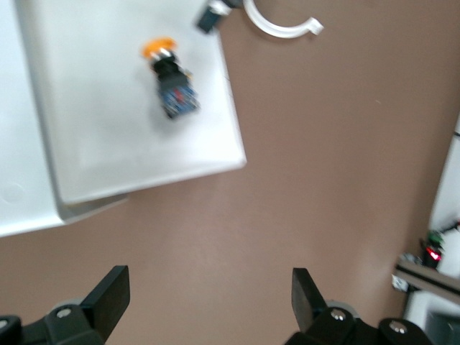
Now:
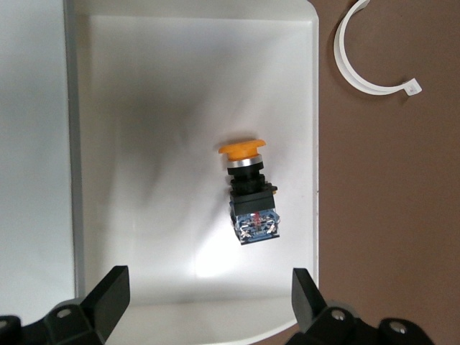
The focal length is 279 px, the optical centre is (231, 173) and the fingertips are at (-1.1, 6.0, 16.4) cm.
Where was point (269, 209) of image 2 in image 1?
[187, 87]
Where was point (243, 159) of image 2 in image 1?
[158, 52]
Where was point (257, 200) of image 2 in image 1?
[175, 79]
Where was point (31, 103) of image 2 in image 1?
out of view
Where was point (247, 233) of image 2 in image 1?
[174, 107]
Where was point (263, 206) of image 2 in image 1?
[181, 84]
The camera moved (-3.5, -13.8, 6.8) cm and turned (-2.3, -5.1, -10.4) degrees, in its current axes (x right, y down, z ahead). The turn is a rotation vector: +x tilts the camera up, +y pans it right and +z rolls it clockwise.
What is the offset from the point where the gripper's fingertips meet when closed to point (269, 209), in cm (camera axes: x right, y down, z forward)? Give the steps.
In image 1: (187, 87)
Lens distortion: small
Without the rotation = (187, 87) rotated by (2.3, 5.1, 10.4) degrees = (229, 71)
Parallax in y = 71 − 209 = -138 px
Pixels from centre = 71 − 173 = -102 px
Depth = (focal length × move down − pixels from centre × move ahead) ÷ parallax = (279 × (-13.8) − (-102) × 6.8) ÷ (-138) = (-3850.2 − (-693.6)) ÷ (-138) = -3156.6 ÷ (-138) = 22.9 cm
Right of the camera = (x − centre x) × depth ÷ focal length = (269 − 231) × 22.9 ÷ 279 = 3.1 cm
Down from the camera = (y − centre y) × depth ÷ focal length = (209 − 173) × 22.9 ÷ 279 = 3.0 cm
Offset = (right, down, depth) − fingertips = (3.1, 3.0, 22.9) − (-1.1, 6.0, 16.4) = (4.2, -3.0, 6.5) cm
Between the fingers? no
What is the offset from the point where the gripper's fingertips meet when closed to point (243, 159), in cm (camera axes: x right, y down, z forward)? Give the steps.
In image 1: (158, 52)
Lens distortion: small
Without the rotation = (158, 52) rotated by (2.3, 5.1, 10.4) degrees = (207, 31)
Parallax in y = 31 − 159 = -128 px
Pixels from centre = 31 − 173 = -142 px
Depth = (focal length × move down − pixels from centre × move ahead) ÷ parallax = (279 × (-13.8) − (-142) × 6.8) ÷ (-128) = (-3850.2 − (-965.6)) ÷ (-128) = -2884.6 ÷ (-128) = 22.5 cm
Right of the camera = (x − centre x) × depth ÷ focal length = (243 − 231) × 22.5 ÷ 279 = 1.0 cm
Down from the camera = (y − centre y) × depth ÷ focal length = (159 − 173) × 22.5 ÷ 279 = -1.1 cm
Offset = (right, down, depth) − fingertips = (1.0, -1.1, 22.5) − (-1.1, 6.0, 16.4) = (2.1, -7.1, 6.1) cm
Between the fingers? no
